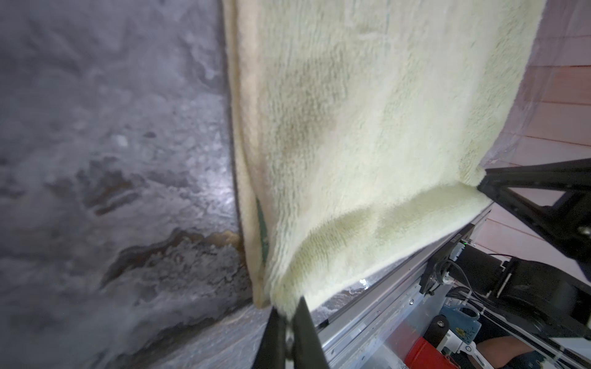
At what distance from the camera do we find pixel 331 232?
101 millimetres

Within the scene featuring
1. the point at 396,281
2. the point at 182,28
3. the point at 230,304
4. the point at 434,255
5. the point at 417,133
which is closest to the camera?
the point at 182,28

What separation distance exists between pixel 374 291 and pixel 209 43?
0.254 metres

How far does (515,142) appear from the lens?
39.6cm

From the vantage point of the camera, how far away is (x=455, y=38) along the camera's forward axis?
10.7 centimetres

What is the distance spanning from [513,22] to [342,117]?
178 millimetres

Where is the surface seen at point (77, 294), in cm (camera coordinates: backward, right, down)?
(-5.5, -5.7, 2.6)

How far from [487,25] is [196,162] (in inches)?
7.17

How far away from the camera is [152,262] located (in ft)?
0.211

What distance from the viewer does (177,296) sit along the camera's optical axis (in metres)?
0.074

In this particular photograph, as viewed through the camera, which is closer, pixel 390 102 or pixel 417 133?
pixel 390 102

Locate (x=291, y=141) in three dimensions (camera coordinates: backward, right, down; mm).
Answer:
(-73, 1, -16)

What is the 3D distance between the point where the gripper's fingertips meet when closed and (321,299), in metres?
0.018

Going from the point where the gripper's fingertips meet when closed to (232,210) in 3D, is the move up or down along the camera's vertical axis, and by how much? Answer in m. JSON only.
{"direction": "up", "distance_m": 0.044}

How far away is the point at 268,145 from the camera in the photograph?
6.9 cm

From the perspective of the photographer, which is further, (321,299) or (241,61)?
(321,299)

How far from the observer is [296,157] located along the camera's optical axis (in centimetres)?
7.6

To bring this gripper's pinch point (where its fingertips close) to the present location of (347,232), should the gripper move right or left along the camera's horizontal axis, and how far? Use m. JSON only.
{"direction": "right", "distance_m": 0.030}

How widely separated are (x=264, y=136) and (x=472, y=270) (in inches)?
17.01

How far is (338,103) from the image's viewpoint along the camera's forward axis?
0.076m

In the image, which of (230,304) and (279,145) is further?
(230,304)

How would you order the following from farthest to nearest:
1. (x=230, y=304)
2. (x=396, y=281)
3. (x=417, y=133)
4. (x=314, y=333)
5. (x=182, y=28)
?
(x=396, y=281) > (x=417, y=133) > (x=230, y=304) > (x=314, y=333) > (x=182, y=28)

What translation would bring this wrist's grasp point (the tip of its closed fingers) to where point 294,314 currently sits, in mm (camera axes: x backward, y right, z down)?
(12, 3, -5)

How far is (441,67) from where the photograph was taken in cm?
10.7

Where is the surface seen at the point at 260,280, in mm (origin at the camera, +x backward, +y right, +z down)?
(-88, -12, 36)

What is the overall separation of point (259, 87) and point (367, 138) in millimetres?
53

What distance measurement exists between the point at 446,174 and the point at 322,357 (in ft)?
0.575
